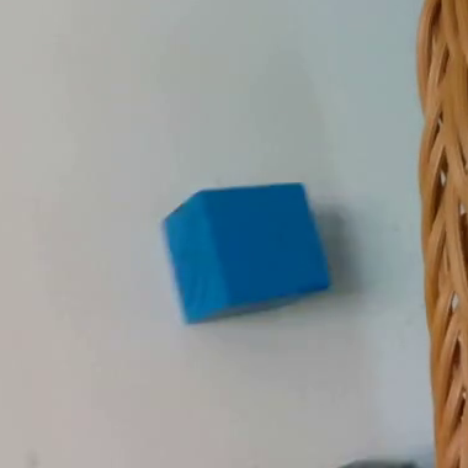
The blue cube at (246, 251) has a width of 6.9 cm.
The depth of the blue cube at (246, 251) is 32.0 cm.
